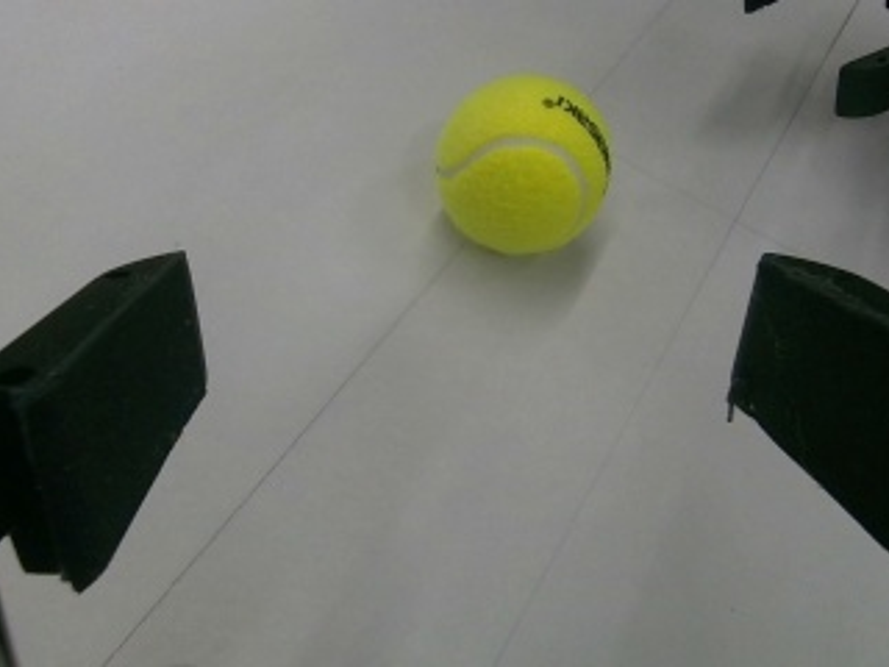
| the yellow tennis ball width | 0.06 m |
